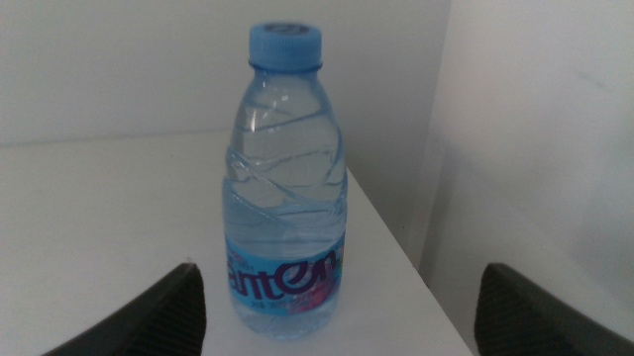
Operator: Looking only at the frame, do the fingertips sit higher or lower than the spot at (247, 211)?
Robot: In the frame, the fingertips appear lower than the spot at (247, 211).
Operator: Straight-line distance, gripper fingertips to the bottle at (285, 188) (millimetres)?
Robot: The Euclidean distance from the gripper fingertips to the bottle at (285, 188) is 98 mm.
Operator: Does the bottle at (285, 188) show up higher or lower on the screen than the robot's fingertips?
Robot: The bottle at (285, 188) is higher in the photo.
